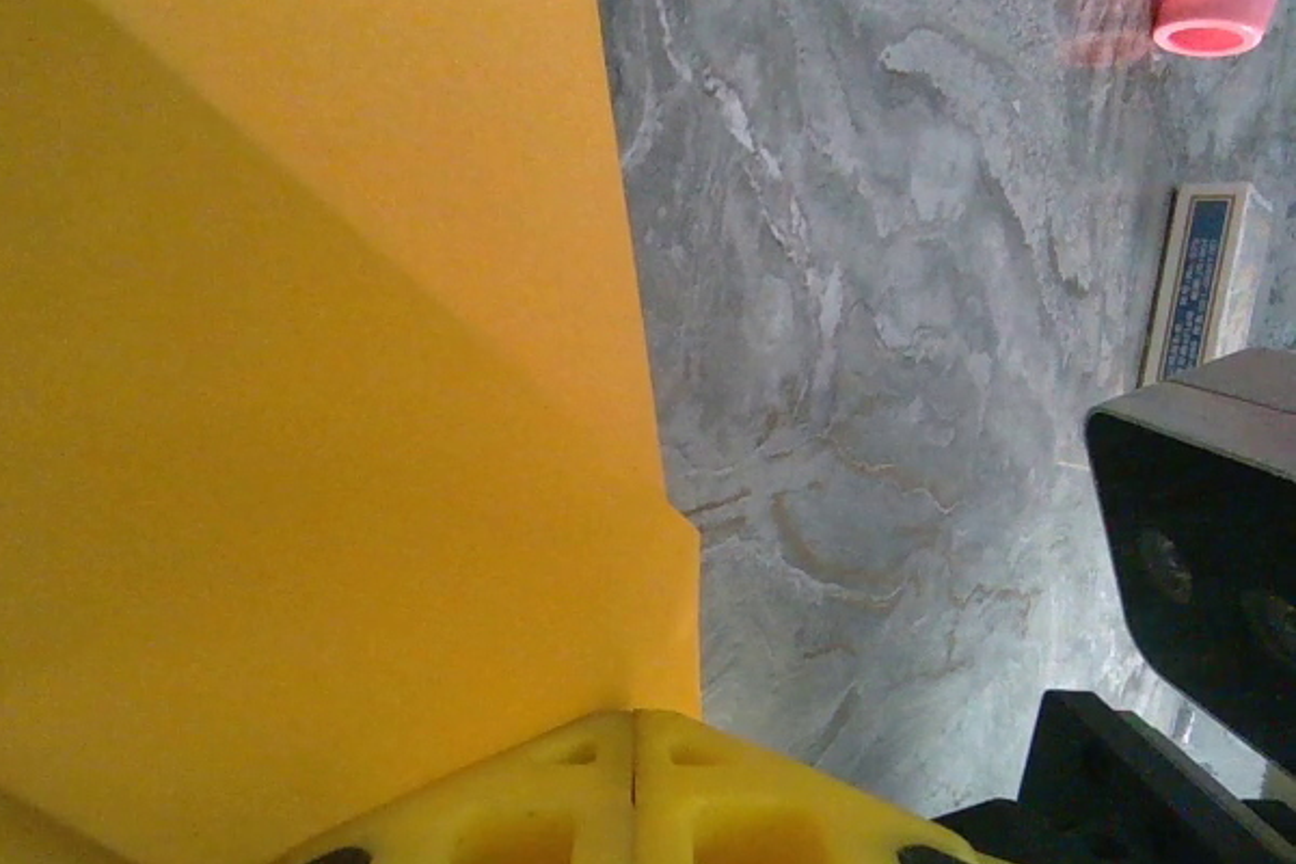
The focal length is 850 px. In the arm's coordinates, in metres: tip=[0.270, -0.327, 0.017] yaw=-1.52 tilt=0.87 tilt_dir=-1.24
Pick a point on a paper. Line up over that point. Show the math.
Paper: pixel (305, 353)
Going straight down, the gripper lands at: (614, 753)
Offset right in the image ≈ -0.034 m
Offset up in the image ≈ 0.048 m
Image right, in the arm's axes = (cos(yaw), sin(yaw)) = (cos(-1.52), sin(-1.52)) = (0.051, -0.999)
Image up, in the arm's axes = (-sin(yaw), cos(yaw)) = (0.999, 0.051)
Move = offset right * image right + offset up * image up = -0.034 * (0.051, -0.999) + 0.048 * (0.999, 0.051) = (0.046, 0.036) m
New position = tip + move = (0.270, -0.327) + (0.046, 0.036) = (0.316, -0.291) m
Length of the move = sqrt(0.046^2 + 0.036^2) = 0.058 m
Lined up already (within 0.02 m)? 0.058 >= 0.02, so no
